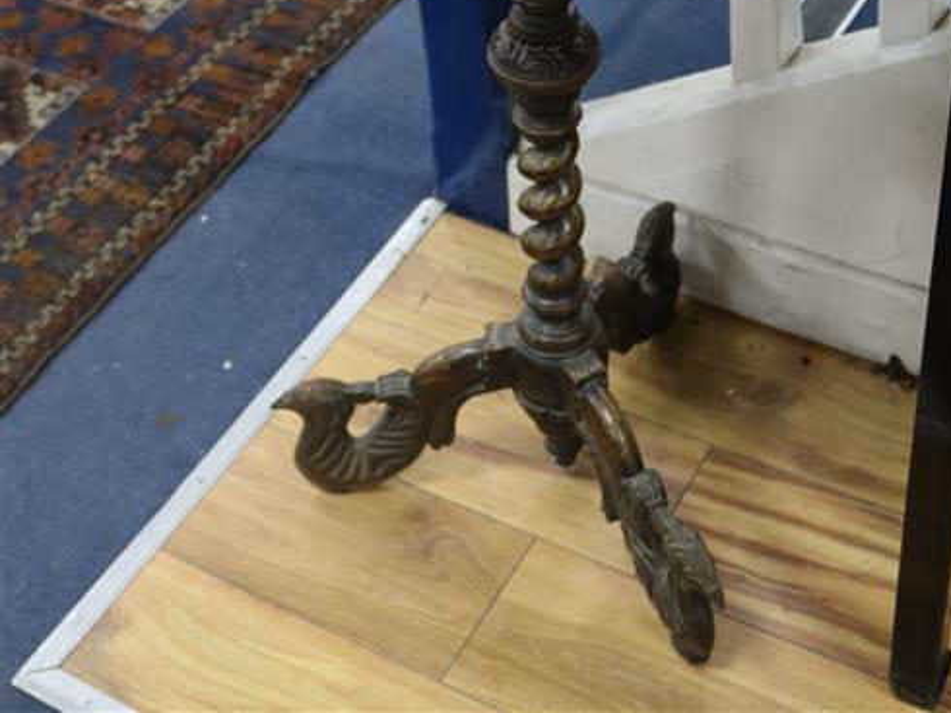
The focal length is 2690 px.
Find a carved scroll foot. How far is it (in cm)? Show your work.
Location: (651, 527)
Edges: (583, 383), (711, 653)
Span in the image = sqrt((711 - 583)^2 + (653 - 383)^2) = 299 px
Real span: about 21.0 cm
Distance from the camera = focal length * real span / span in the image = 2690 * 21.0 / 299 = 188.9 cm
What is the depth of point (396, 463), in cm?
203.1
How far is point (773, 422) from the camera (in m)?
2.104
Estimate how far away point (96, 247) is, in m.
2.362
